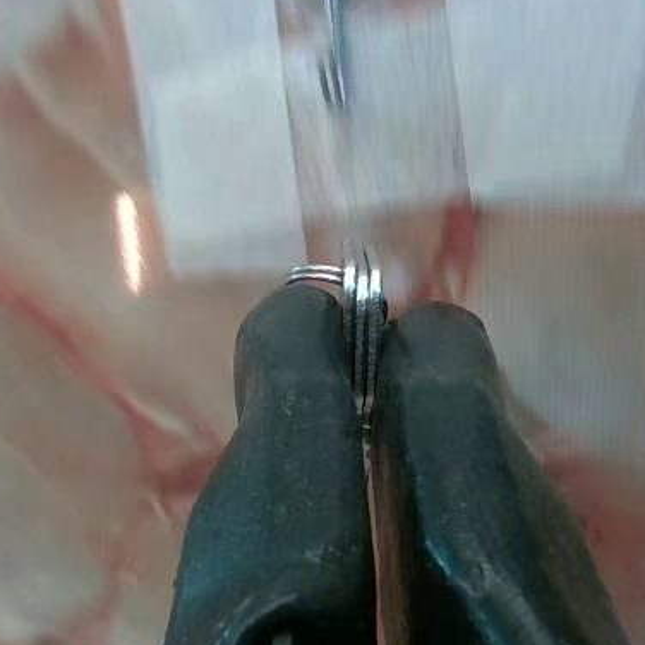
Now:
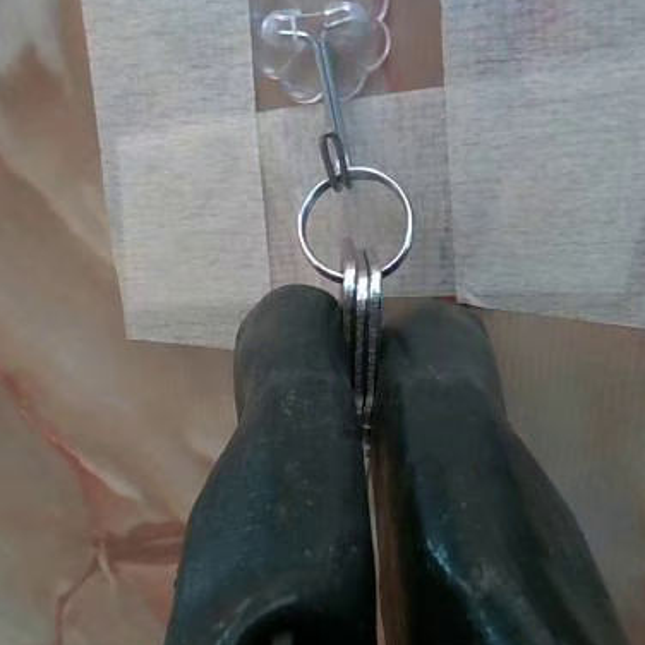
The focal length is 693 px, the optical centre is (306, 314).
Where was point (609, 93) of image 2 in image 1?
out of view
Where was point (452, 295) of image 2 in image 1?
[466, 191]
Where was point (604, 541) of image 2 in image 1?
[625, 415]
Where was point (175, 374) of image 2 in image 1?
[215, 304]
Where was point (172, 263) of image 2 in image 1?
[208, 197]
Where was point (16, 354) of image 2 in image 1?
[65, 304]
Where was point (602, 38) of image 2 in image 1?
out of view
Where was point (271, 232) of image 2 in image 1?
[298, 155]
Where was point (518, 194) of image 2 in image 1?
[520, 92]
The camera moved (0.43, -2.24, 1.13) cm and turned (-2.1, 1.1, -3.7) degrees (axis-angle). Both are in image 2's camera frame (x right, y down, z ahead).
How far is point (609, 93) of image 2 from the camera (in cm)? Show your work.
Match in image 1: out of view, so can't triangulate
Estimated depth ≈ 10.2 cm
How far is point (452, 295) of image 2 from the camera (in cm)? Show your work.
Match in image 1: (466, 191)
Lens distortion: small
With the camera's turn undone = (466, 191) rotated by (2.1, -1.1, 3.7) degrees = (462, 175)
Disparity in y = 175 − 295 = -120 px
Pixels from centre = 175 − 314 = -139 px
Depth = (focal length × move down − pixels from centre × move ahead) ÷ disparity = (693 × (-2.24) − (-139) × 1.13) ÷ (-120) = (-1552.32 − (-157.07)) ÷ (-120) = -1395.25 ÷ (-120) = 11.6 cm
